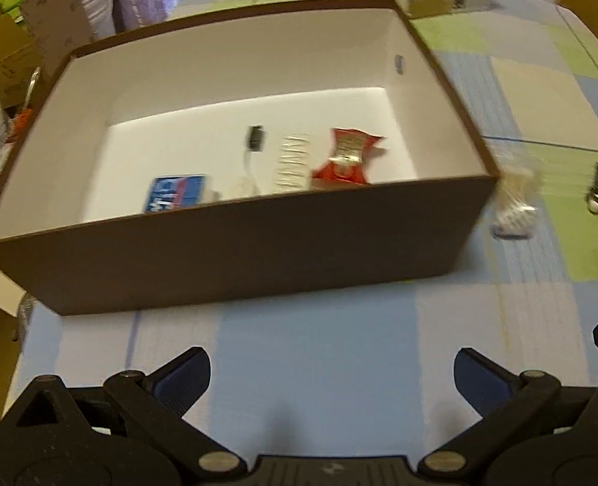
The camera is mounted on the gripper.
How much farther off is the spot at pixel (521,114) than the spot at pixel (53,104), in centimeters? A rough figure will do. Spell it out.
=> nine centimetres
Give the 3D distance separating the spot at pixel (53,224) and the spot at pixel (257,432). Report lengths in centimeters. A rough figure will do. Spell it out.
=> twenty-five centimetres
Could you work out the distance between the spot at pixel (11,170) and the spot at pixel (53,104), in centimeters? A rough figure will do. Spell it out.
=> ten centimetres
Between the spot at pixel (42,97) and the spot at pixel (257,432), which is at greater depth?
=> the spot at pixel (42,97)
